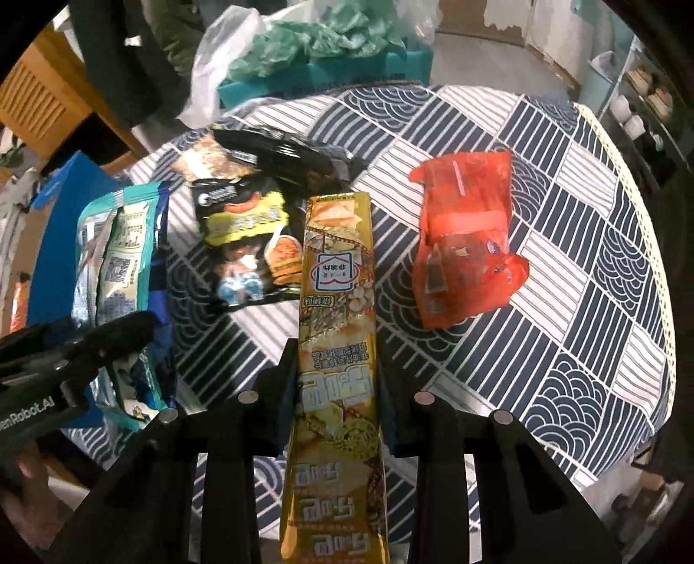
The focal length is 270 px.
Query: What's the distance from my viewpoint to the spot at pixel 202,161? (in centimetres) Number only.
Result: 18.6
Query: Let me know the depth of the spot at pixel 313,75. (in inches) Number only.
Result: 12.1
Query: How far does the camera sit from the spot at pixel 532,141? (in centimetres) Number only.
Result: 19.1
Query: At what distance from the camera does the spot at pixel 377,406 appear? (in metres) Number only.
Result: 0.086
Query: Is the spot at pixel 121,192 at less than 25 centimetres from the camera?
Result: Yes.
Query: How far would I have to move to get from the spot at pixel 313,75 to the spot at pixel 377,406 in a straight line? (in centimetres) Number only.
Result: 41.1
